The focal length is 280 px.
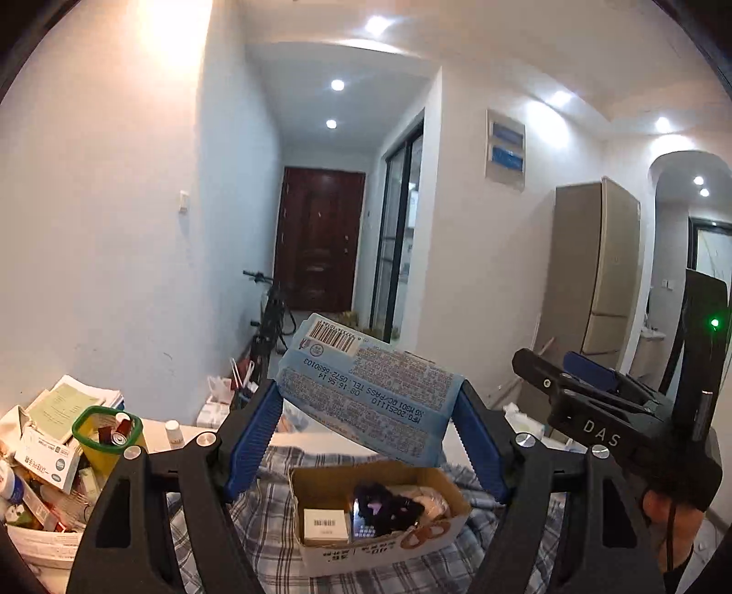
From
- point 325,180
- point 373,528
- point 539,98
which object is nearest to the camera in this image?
point 373,528

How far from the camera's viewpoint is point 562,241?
152.0cm

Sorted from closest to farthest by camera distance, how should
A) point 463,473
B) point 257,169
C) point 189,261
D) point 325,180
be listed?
1. point 463,473
2. point 189,261
3. point 257,169
4. point 325,180

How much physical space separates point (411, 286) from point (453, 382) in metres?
1.665

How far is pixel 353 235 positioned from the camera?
4.041 m

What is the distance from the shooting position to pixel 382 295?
2.872 meters

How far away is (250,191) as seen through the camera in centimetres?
213.7

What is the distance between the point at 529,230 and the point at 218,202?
1.977 metres

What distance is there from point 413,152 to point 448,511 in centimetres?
257.1

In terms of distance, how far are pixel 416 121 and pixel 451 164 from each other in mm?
782

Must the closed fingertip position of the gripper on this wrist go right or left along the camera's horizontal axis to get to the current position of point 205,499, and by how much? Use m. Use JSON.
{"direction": "left", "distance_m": 0.037}

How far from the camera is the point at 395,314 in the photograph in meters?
2.648

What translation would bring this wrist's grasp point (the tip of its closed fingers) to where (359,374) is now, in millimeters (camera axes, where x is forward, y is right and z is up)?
(-24, -2, 9)

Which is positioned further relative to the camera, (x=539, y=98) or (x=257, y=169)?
(x=257, y=169)

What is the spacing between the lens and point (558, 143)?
4.777 feet

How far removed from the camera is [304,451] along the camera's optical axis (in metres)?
0.485

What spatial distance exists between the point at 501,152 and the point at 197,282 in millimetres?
1946

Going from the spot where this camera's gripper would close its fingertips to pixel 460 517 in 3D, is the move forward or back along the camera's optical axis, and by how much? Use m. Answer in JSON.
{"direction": "forward", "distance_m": 0.129}

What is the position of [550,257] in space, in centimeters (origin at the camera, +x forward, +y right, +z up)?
(164.0, 129.4, 36.2)

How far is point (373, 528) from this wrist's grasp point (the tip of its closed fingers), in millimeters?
296

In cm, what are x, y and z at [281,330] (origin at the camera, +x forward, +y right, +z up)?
(255.5, -79.2, -20.2)

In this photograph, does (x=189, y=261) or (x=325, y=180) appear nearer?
(x=189, y=261)

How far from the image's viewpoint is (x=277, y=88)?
178.5cm

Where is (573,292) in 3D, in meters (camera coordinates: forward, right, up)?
(1.432, 1.316, 0.104)

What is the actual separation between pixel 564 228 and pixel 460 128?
0.942 m

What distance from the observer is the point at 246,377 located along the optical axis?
1415mm

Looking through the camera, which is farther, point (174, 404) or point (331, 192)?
point (331, 192)
